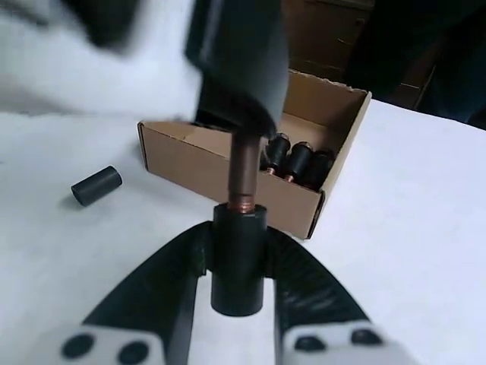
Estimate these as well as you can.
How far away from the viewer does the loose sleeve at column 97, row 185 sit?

269 mm, roughly.

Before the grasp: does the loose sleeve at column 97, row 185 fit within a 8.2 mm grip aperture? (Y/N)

N

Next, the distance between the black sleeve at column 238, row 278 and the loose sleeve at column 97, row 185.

Roughly 187 mm.

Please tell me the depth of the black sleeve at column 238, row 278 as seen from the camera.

Approximately 125 mm.

